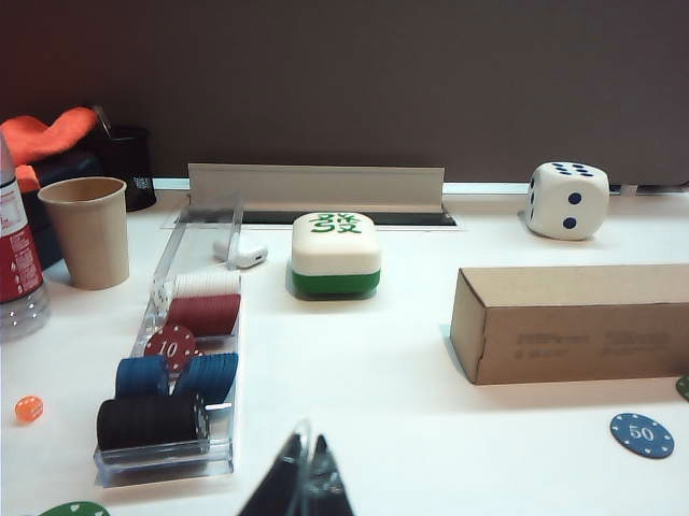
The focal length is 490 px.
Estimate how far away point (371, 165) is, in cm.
73.4
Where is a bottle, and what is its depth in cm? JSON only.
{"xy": [16, 269], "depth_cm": 38.5}
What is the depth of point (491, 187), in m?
0.767
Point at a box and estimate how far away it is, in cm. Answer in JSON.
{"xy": [571, 323], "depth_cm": 35.4}
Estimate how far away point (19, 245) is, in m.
0.384
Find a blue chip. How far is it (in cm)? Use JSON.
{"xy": [643, 434], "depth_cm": 32.6}
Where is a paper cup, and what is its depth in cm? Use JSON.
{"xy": [86, 231], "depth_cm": 44.5}
